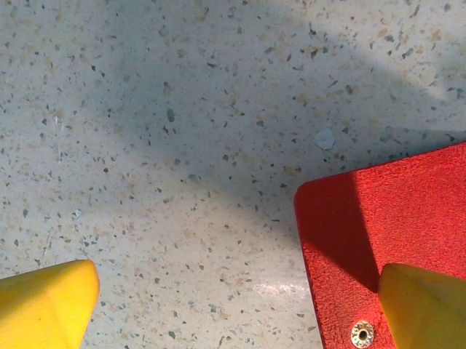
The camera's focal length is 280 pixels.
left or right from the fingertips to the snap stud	right
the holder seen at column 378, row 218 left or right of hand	right
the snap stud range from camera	9.6 cm
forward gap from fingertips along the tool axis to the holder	0.9 cm
